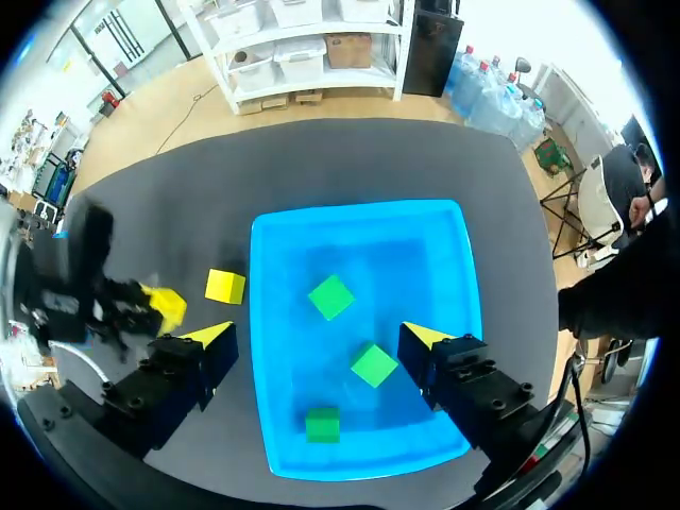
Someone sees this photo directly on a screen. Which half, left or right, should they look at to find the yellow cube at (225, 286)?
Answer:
Left
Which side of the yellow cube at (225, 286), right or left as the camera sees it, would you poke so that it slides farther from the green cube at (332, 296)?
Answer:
Right
